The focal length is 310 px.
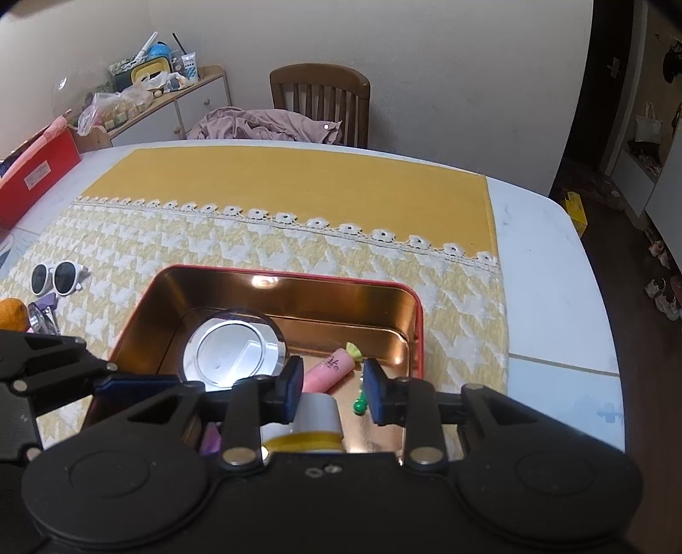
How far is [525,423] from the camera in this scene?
0.067 m

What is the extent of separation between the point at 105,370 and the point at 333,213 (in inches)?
10.57

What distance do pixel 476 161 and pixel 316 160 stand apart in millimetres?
851

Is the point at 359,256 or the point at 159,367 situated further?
the point at 359,256

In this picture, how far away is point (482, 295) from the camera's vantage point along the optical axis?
258 mm

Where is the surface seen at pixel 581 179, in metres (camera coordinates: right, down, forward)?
(1.920, -0.869, 1.791)

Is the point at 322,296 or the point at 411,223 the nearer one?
the point at 322,296

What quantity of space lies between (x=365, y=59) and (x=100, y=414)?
113.0 centimetres

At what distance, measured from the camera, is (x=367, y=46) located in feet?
2.654

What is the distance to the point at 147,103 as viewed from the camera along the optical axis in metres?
0.732

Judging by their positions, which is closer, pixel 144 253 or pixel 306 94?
pixel 144 253

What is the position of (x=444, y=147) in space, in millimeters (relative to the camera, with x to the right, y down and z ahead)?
(396, -517, 1009)

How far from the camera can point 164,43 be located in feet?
2.782

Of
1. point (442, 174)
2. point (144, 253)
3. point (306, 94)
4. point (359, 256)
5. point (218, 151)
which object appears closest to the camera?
point (359, 256)

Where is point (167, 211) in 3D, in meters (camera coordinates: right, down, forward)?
(-0.218, -0.104, 0.366)

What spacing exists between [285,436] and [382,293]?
0.337 ft

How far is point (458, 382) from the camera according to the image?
0.210 meters

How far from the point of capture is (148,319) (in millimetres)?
197

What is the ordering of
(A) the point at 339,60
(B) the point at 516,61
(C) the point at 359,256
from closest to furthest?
(C) the point at 359,256 → (B) the point at 516,61 → (A) the point at 339,60

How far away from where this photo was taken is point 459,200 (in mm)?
347

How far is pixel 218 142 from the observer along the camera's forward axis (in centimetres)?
49.9

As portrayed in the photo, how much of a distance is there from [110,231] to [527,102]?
3.846ft

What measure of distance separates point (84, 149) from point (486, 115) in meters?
1.252
